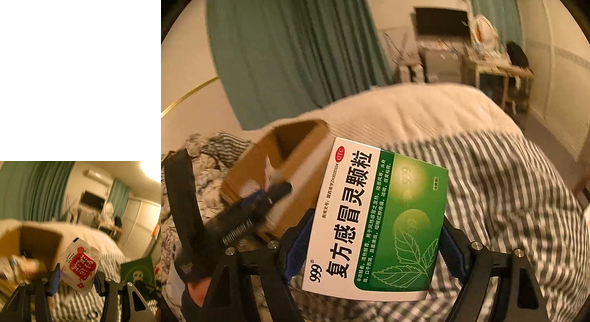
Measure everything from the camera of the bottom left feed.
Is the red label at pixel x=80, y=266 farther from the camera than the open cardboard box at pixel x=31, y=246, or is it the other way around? the open cardboard box
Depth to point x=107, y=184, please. around 1.95 metres
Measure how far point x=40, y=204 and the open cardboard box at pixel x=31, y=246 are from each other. around 2.19 metres
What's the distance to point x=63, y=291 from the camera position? around 0.23 metres
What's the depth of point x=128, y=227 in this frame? around 2.48 metres
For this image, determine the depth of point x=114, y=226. around 2.56 metres
